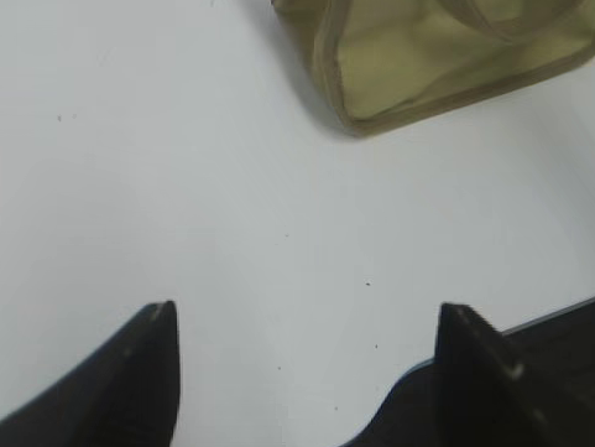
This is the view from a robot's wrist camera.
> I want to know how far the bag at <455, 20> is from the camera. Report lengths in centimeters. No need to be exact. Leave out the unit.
38
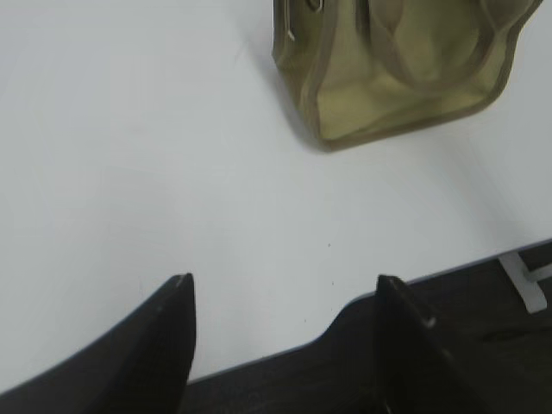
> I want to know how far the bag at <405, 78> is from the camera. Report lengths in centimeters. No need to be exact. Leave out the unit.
40
